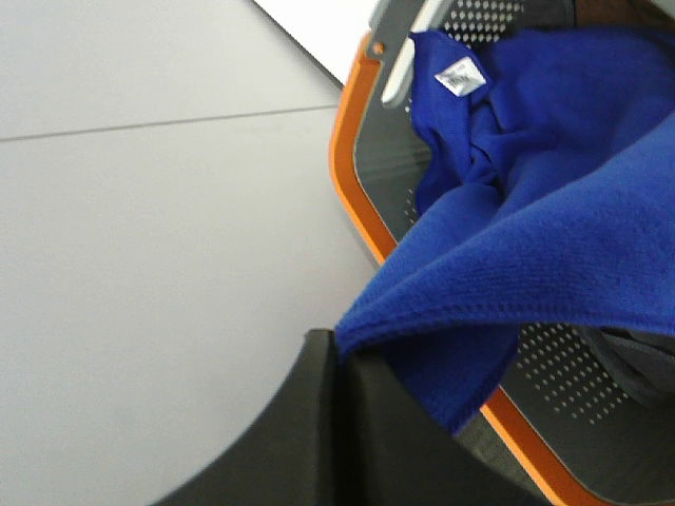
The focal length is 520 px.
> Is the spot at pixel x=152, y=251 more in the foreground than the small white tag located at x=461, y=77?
No.
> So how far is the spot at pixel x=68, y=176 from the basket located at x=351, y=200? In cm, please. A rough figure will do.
Roughly 30 cm.
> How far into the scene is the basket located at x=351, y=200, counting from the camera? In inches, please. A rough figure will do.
It's 20 in away.
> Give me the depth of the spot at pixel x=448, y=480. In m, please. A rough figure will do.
0.06 m.
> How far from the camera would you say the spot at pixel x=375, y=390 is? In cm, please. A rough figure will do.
Somewhere near 9 cm.
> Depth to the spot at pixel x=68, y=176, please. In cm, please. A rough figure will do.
The spot at pixel x=68, y=176 sits about 55 cm away.
